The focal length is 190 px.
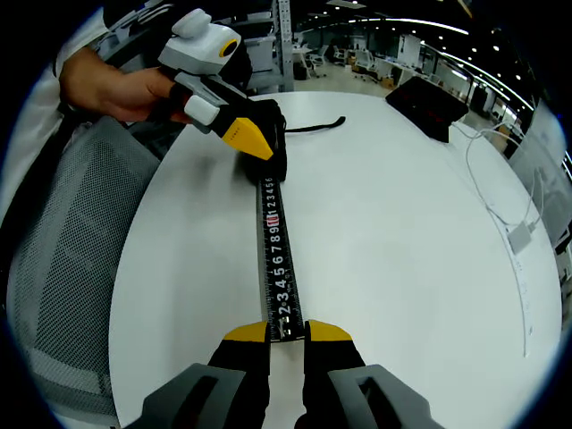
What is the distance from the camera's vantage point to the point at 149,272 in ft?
0.53

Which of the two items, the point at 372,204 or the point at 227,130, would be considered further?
the point at 372,204

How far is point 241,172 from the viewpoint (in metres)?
0.23

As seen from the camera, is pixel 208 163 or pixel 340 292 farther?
pixel 208 163

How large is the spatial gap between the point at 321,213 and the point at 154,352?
0.23m

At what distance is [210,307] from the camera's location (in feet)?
0.47

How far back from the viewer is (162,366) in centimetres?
10.9

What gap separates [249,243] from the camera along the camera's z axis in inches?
7.01

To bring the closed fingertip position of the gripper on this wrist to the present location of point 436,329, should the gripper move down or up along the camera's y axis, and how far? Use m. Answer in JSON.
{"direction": "down", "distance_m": 0.036}

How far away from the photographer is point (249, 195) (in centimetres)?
21.2

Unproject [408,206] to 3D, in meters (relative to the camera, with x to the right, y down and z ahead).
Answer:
(0.146, -0.025, 0.195)

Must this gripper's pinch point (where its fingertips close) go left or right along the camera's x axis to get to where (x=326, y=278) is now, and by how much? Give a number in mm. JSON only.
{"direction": "right", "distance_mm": 29}

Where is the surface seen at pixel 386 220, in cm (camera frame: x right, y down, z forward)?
(10.6, -0.7, 18.6)

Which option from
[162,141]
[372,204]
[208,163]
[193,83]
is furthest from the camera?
[162,141]

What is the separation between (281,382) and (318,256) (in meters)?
0.12

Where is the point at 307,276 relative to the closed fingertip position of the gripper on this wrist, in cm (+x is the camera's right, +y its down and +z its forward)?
(1.3, -1.9, 3.3)

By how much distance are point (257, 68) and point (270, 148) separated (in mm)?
1154

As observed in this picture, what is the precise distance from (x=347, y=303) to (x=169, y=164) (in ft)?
1.09

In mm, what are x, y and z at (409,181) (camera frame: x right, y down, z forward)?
(168, -63, 218)

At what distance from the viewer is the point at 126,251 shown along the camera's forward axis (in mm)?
176

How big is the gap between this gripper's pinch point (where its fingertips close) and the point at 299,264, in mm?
49

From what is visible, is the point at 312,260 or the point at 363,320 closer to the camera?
the point at 363,320

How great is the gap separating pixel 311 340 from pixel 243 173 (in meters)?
0.21

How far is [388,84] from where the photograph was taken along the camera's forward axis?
254.5 cm

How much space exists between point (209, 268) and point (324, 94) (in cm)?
50.1

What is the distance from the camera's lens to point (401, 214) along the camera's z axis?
190mm

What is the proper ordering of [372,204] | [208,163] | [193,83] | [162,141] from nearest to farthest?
1. [193,83]
2. [372,204]
3. [208,163]
4. [162,141]
